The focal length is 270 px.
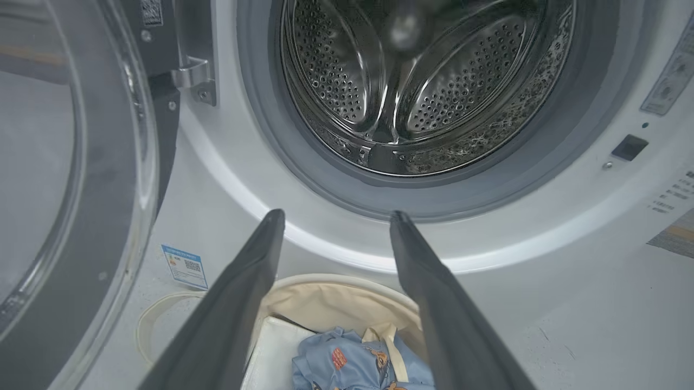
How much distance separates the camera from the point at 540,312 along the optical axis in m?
0.389

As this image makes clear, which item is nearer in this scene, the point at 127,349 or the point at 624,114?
the point at 624,114

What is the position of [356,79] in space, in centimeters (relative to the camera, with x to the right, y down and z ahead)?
(2.0, -23.1, 56.7)

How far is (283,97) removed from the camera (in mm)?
284

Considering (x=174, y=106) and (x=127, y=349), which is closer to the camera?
(x=174, y=106)

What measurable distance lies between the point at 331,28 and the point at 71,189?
0.478 metres

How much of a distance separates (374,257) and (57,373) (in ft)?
1.054

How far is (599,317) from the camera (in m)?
0.697

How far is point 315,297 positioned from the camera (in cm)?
39.5

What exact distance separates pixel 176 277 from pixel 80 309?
412 millimetres

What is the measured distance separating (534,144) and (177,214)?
450mm

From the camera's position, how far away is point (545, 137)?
0.260 m

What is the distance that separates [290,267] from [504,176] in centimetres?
30.6

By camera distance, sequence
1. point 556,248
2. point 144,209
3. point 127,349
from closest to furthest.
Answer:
point 144,209 < point 556,248 < point 127,349

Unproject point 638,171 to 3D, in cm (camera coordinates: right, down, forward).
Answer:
(27.8, -1.7, 24.3)

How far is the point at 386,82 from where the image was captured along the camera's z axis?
1.825 ft

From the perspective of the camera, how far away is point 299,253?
379 mm

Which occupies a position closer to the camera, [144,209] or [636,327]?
[144,209]

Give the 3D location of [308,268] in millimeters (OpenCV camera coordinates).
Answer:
(-56, 117, 395)

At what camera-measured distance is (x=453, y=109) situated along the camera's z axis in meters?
0.551

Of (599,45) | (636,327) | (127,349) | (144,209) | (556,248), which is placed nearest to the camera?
(144,209)

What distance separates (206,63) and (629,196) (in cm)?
42.3

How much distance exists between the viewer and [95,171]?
152mm
